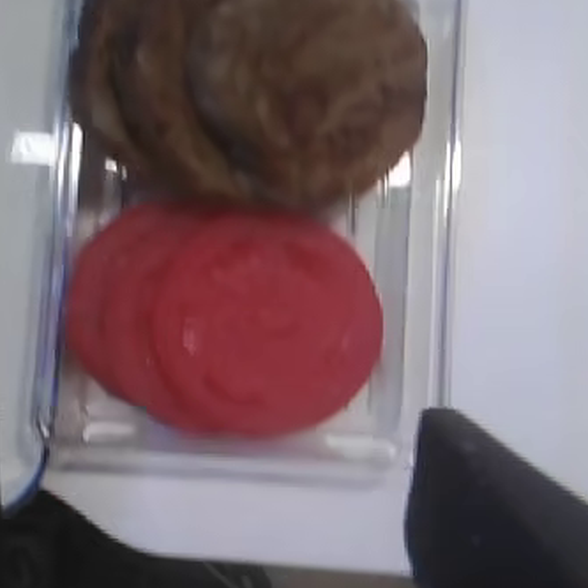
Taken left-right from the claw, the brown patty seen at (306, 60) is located 3 cm right.
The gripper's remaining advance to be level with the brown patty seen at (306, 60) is 18 cm.
